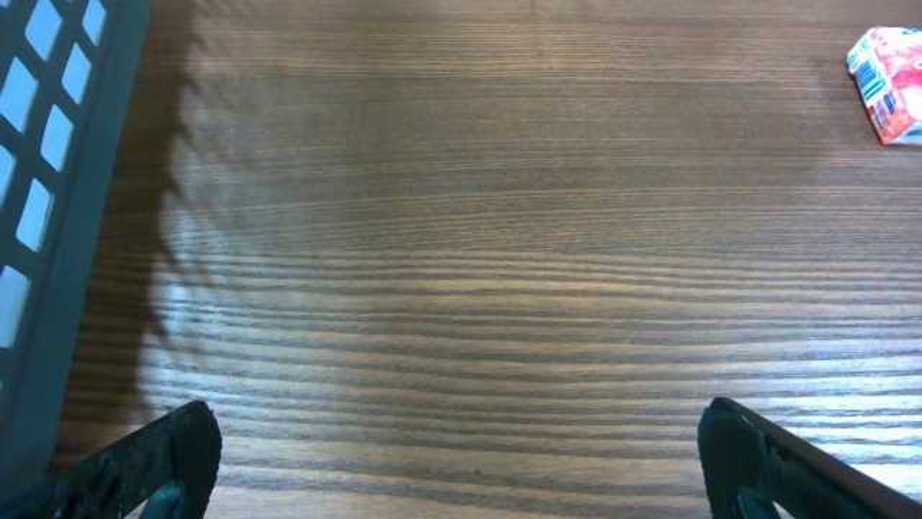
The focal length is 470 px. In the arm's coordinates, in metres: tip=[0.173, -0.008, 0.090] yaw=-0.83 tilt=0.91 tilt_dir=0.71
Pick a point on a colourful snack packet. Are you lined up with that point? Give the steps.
Colourful snack packet: pixel (885, 56)
Going straight down, the gripper lands at: (449, 458)
Offset right in the image ~ 0.256 m
Offset up in the image ~ 0.222 m
Image right, in the arm's axes = (cos(yaw), sin(yaw)) = (cos(-0.83), sin(-0.83)) = (0.675, -0.738)
Image up, in the arm's axes = (-sin(yaw), cos(yaw)) = (0.738, 0.675)
Move = offset right * image right + offset up * image up = 0.256 * (0.675, -0.738) + 0.222 * (0.738, 0.675) = (0.337, -0.039) m
Target = tip + move = (0.173, -0.008) + (0.337, -0.039) = (0.510, -0.047) m
Distance to move = sqrt(0.337**2 + (-0.039)**2) = 0.339 m
Lined up (within 0.02 m)? 0.339 >= 0.02, so no
